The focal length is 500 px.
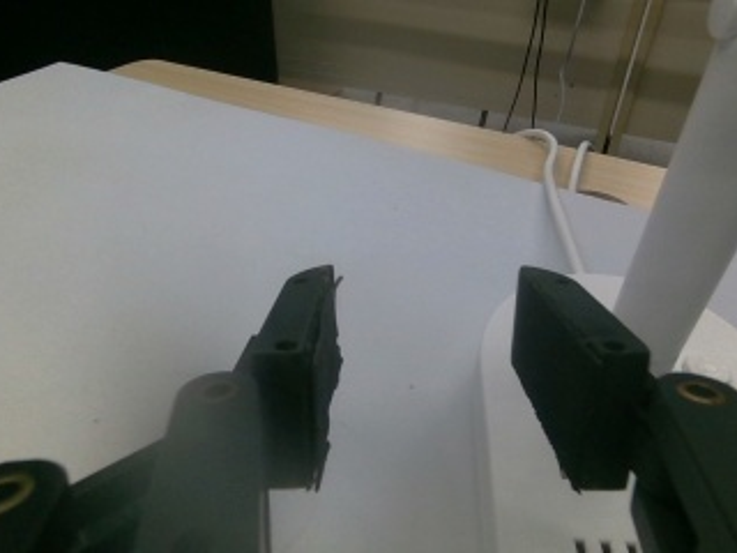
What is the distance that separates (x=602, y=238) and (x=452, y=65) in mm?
1273

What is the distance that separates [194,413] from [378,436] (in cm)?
12.5

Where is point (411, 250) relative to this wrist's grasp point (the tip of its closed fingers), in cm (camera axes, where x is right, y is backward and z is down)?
(1.1, -15.5, -2.1)

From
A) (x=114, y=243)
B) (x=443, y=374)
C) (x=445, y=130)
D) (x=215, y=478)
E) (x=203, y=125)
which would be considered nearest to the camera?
(x=215, y=478)

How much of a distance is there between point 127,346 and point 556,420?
195 millimetres

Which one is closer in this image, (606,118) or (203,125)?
(203,125)

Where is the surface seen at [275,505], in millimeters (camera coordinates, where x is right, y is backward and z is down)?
(-31, -166, 76)

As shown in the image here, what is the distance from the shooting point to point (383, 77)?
152.3 cm

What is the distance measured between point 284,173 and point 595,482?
0.956 ft

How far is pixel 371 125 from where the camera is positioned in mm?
424

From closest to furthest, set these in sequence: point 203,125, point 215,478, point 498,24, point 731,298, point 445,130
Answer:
point 215,478
point 731,298
point 203,125
point 445,130
point 498,24

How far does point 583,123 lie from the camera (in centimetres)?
132.5

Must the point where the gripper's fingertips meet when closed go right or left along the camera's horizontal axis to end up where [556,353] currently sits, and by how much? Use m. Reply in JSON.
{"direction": "right", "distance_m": 0.020}

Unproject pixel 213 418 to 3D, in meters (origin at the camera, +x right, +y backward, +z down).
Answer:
(-0.021, -0.067, 0.019)

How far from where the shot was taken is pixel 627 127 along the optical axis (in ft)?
4.220

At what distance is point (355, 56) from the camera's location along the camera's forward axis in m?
1.526

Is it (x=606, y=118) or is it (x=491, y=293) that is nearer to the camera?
(x=491, y=293)

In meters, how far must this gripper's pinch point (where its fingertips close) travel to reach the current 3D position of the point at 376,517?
0.087

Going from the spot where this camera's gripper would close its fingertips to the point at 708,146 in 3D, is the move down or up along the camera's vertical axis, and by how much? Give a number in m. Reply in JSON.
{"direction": "up", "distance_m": 0.035}

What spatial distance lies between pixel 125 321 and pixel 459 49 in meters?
1.353

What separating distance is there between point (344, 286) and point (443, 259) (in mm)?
55

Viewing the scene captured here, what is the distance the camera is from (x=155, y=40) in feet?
3.273

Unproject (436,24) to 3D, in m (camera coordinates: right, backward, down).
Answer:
(0.186, -1.354, -0.688)

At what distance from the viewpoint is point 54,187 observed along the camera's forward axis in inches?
13.02

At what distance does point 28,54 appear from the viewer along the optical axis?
0.811 metres

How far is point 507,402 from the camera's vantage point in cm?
15.7
